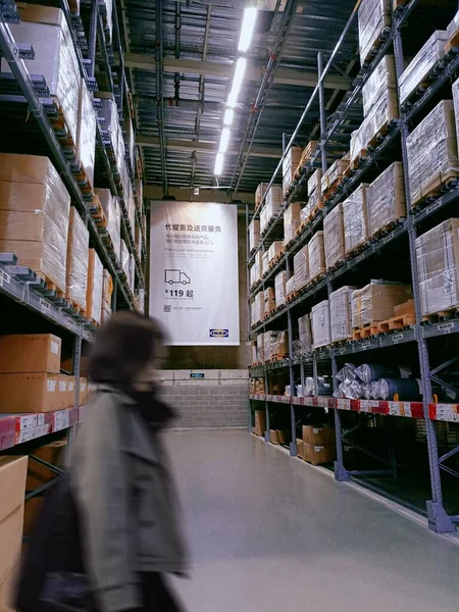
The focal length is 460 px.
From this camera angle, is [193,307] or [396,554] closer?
[396,554]

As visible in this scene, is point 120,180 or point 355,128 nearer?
point 120,180

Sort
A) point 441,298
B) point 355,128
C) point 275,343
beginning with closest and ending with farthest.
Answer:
point 441,298, point 355,128, point 275,343

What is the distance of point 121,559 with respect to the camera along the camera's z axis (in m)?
1.22

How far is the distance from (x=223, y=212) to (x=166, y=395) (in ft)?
19.5

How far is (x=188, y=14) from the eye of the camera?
8.68 m

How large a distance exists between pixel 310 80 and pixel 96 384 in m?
10.1

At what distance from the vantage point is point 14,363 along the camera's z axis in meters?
3.55

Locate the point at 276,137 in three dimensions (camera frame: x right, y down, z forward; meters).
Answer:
(1.28, -4.57, 12.52)

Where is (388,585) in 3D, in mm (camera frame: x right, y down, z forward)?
(954, 1684, 2785)

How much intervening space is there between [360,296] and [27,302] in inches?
157

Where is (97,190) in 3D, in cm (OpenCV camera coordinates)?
(-177, -155, 622)

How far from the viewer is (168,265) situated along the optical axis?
46.4 ft

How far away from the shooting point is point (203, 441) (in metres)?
10.9

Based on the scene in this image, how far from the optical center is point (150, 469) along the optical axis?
4.35 ft

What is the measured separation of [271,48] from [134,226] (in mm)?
4667

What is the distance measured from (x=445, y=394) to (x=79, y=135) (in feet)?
14.2

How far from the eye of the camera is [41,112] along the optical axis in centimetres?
332

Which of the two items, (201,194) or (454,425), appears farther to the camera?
(201,194)

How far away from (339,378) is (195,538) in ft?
11.3

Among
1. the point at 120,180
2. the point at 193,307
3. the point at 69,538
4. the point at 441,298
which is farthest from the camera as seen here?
the point at 193,307

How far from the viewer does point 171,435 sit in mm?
12461

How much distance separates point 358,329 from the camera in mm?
5777
